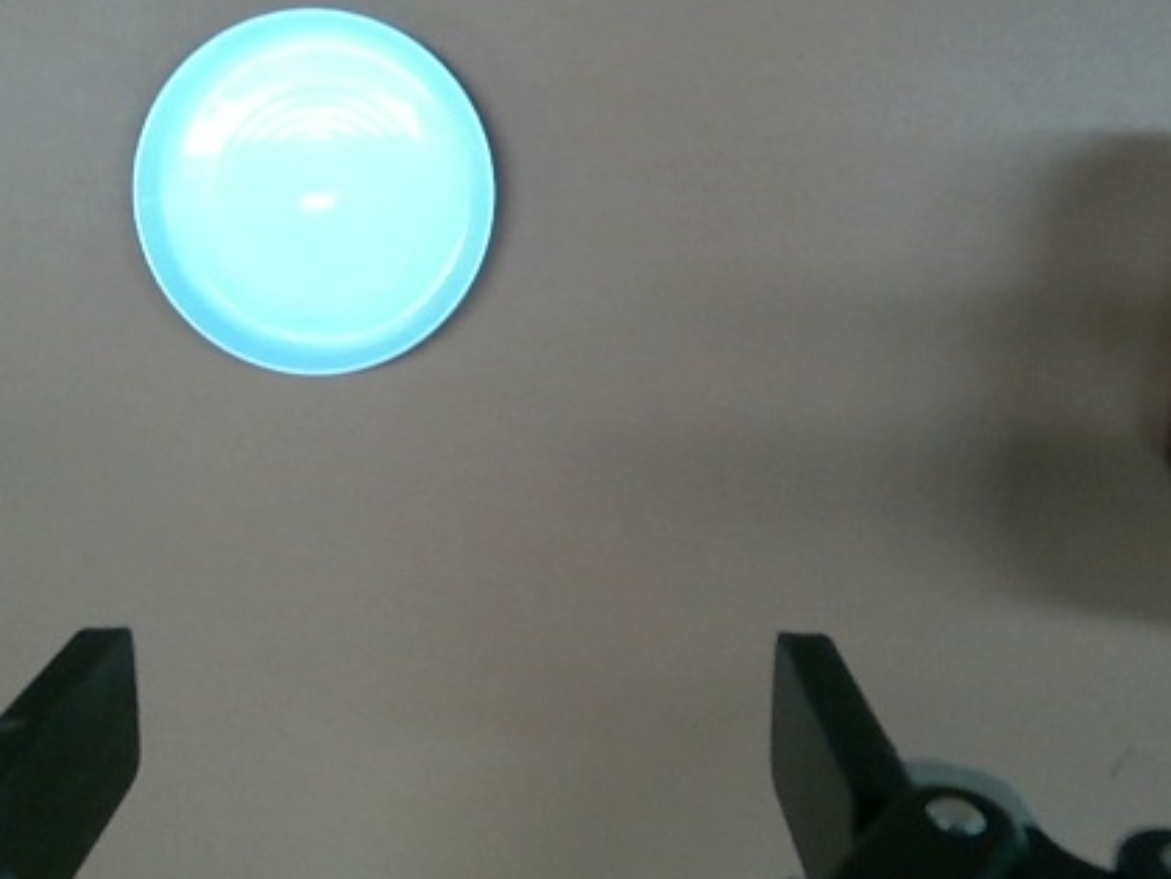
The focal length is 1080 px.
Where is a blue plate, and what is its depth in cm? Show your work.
Pixel: (310, 160)
Opposite edges: (315, 9), (315, 372)
Apparent span = 372 - 9 = 363 px
Real span ≈ 18.5 cm
Distance from the camera = focal length × real span / apparent span = 1080 × 18.5 / 363 = 55.0 cm
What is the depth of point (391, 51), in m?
0.55
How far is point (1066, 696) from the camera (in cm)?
58.0
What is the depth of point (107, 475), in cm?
58.4
